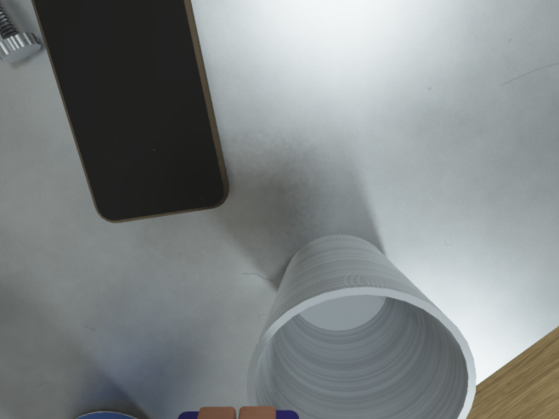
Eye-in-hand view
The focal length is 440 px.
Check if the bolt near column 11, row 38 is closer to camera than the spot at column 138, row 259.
yep
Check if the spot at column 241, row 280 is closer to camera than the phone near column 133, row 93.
nope
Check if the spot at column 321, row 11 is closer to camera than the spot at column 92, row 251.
yep
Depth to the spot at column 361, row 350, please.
23.7cm
